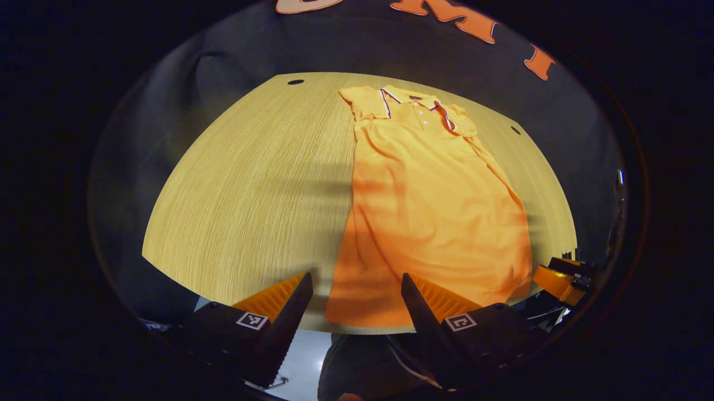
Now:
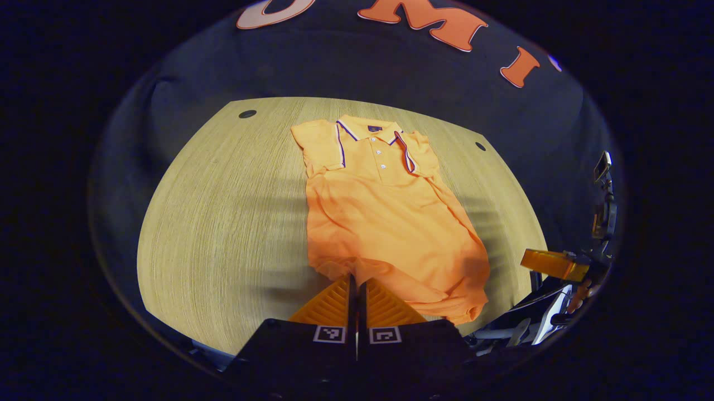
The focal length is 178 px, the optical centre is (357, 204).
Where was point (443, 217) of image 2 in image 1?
[483, 170]
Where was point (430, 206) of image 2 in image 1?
[471, 158]
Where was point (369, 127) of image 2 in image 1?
[410, 96]
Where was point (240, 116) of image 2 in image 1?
[288, 83]
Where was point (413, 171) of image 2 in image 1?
[453, 130]
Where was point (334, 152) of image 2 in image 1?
[380, 107]
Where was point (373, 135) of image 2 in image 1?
[415, 101]
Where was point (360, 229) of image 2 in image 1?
[406, 163]
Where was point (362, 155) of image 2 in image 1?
[406, 113]
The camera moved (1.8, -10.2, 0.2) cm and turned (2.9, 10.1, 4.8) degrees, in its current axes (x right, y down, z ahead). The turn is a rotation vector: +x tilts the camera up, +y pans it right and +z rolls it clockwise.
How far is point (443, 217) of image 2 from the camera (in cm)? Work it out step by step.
Match in image 1: (483, 170)
Lens distortion: too large to triangulate
Depth by eye ≈ 30.4 cm
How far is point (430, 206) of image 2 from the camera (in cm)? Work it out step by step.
Match in image 1: (471, 158)
Lens distortion: too large to triangulate
Depth by eye ≈ 31.5 cm
